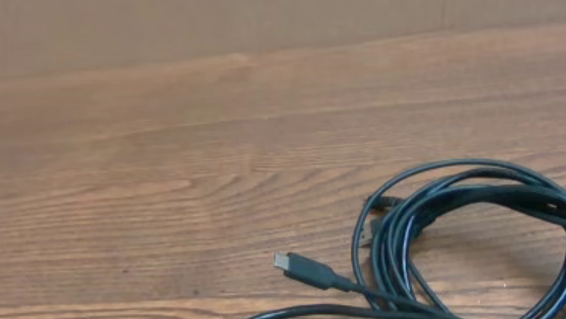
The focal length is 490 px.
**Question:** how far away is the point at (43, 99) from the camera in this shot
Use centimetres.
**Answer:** That's 55.6 cm.

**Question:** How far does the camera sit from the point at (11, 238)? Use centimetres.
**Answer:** 35.3 cm from the camera.

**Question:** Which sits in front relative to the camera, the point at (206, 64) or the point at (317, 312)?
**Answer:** Pretty sure it's the point at (317, 312).

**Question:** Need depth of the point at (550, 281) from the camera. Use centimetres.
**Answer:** Maybe 26.8 cm.

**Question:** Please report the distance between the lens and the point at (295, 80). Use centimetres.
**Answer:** Depth: 51.5 cm.

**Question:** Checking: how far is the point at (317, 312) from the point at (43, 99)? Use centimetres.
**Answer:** About 45.1 cm.

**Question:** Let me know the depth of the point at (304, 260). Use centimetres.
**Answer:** It's about 22.6 cm away.

